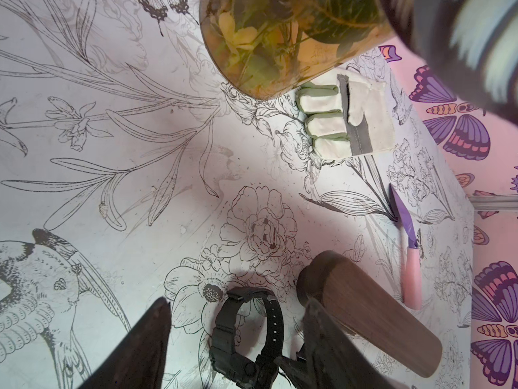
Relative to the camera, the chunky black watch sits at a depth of 6.4 cm.
